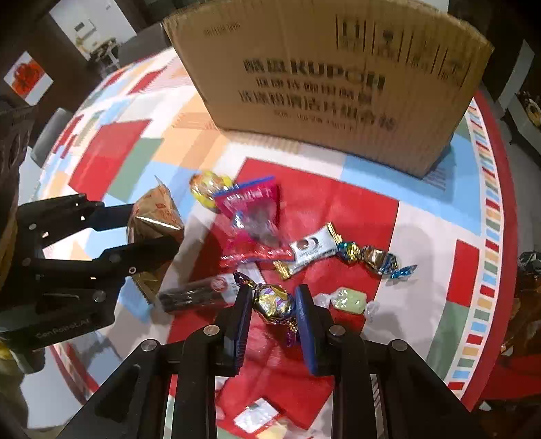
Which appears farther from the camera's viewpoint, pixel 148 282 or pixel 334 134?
pixel 334 134

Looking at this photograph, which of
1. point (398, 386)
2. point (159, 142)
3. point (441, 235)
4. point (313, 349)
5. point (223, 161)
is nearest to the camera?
point (398, 386)

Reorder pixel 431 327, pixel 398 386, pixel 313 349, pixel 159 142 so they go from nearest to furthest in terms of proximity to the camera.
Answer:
1. pixel 398 386
2. pixel 313 349
3. pixel 431 327
4. pixel 159 142

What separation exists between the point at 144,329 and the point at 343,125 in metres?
0.276

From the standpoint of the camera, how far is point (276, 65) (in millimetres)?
124

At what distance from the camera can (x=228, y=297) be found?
159 mm

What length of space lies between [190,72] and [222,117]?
67 mm

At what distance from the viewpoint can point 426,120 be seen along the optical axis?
0.353 ft

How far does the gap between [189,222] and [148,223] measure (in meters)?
0.083

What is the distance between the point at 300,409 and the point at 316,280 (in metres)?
0.119

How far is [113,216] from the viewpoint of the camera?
5.13 inches

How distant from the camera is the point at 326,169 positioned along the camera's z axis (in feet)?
0.634

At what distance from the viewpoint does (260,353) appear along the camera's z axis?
0.149 meters

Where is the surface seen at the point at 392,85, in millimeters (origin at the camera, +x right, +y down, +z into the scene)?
(78, -88, 99)

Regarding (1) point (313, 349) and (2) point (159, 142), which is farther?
(2) point (159, 142)

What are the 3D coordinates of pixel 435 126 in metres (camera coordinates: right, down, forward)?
(0.118, -0.069, 0.107)

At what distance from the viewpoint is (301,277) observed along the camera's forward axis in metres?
0.164

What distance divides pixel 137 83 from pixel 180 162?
433mm

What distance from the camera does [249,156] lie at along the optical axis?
217 mm

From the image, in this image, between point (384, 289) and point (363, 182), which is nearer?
point (384, 289)

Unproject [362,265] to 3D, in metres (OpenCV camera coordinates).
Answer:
(0.075, 0.036, 0.157)

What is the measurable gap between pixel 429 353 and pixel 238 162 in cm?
26.4

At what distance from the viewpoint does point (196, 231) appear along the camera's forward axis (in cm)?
19.9
